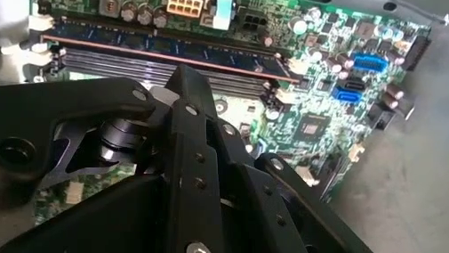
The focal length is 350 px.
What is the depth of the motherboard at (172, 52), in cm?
22.7
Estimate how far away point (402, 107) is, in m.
0.235
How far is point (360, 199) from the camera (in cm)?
26.4
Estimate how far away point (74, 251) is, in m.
0.061
